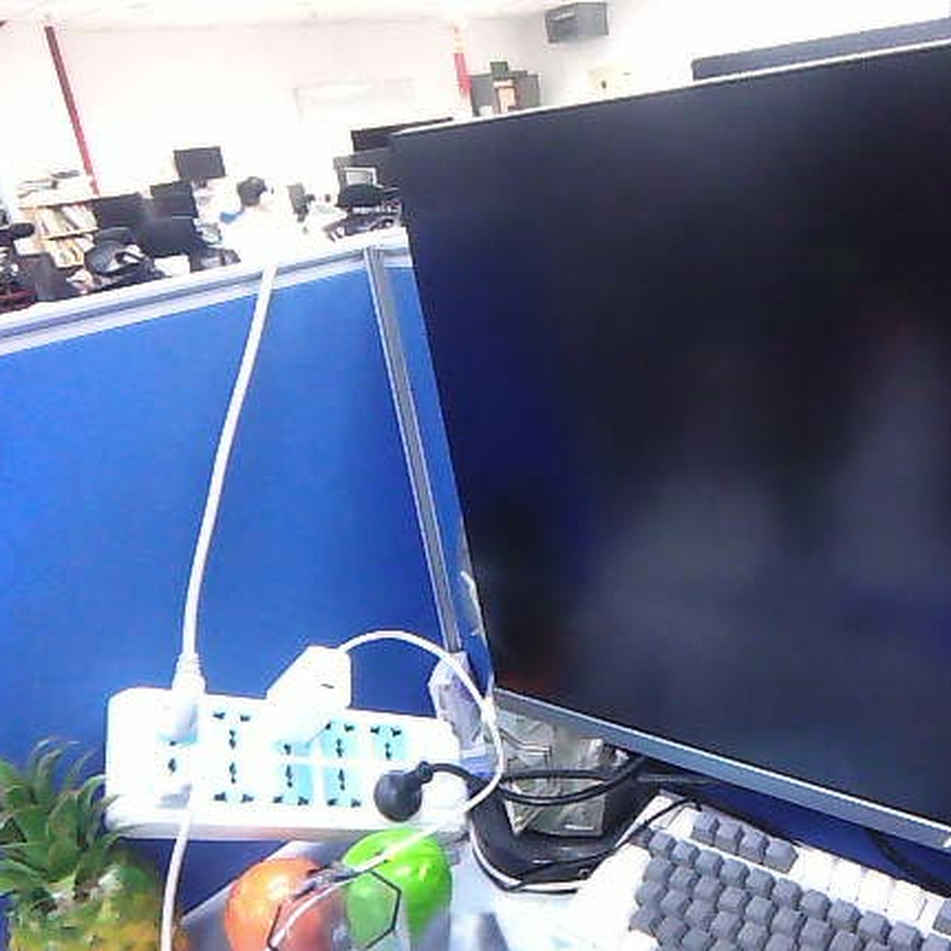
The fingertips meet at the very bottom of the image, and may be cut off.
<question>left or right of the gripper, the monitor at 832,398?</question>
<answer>The monitor at 832,398 lies to the gripper's right.</answer>
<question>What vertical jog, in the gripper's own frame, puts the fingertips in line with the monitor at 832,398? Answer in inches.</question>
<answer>In the tool frame, the vertical correction needed to align with the monitor at 832,398 is 3.7 in down.</answer>
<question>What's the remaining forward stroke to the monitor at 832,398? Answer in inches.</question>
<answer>The axial distance from the jaws to the monitor at 832,398 is 13.1 in.</answer>
